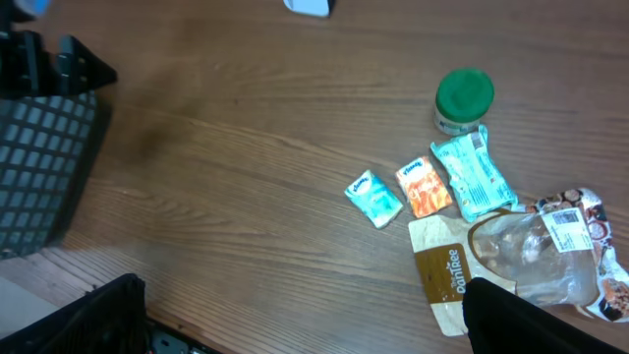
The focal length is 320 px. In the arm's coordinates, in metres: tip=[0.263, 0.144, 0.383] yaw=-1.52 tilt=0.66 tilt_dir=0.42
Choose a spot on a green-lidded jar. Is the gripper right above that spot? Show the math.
Green-lidded jar: pixel (464, 99)
Going straight down, the gripper lands at: (384, 245)
Error right in the picture ≈ 0.107 m
Error up in the picture ≈ 0.178 m
Picture right, in the arm's axes = (cos(yaw), sin(yaw)) = (cos(-1.52), sin(-1.52)) = (0.051, -0.999)
Picture up, in the arm's axes = (-sin(yaw), cos(yaw)) = (0.999, 0.051)
Move = error right × picture right + error up × picture up = 0.107 × (0.051, -0.999) + 0.178 × (0.999, 0.051) = (0.183, -0.098) m
Goal = tip + move = (0.263, 0.144) + (0.183, -0.098) = (0.446, 0.046) m
Length of the move = √(0.183² + (-0.098)²) = 0.208 m
Lined up (within 0.02 m)? 0.208 ≥ 0.02, so no
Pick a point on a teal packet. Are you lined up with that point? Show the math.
Teal packet: pixel (484, 192)
Going straight down, the gripper lands at: (384, 245)
Error right in the picture ≈ 0.131 m
Error up in the picture ≈ 0.070 m
Picture right, in the arm's axes = (cos(yaw), sin(yaw)) = (cos(-1.52), sin(-1.52)) = (0.051, -0.999)
Picture up, in the arm's axes = (-sin(yaw), cos(yaw)) = (0.999, 0.051)
Move = error right × picture right + error up × picture up = 0.131 × (0.051, -0.999) + 0.070 × (0.999, 0.051) = (0.077, -0.127) m
Goal = tip + move = (0.263, 0.144) + (0.077, -0.127) = (0.340, 0.017) m
Length of the move = √(0.077² + (-0.127)²) = 0.149 m
Lined up (within 0.02 m)? 0.149 ≥ 0.02, so no
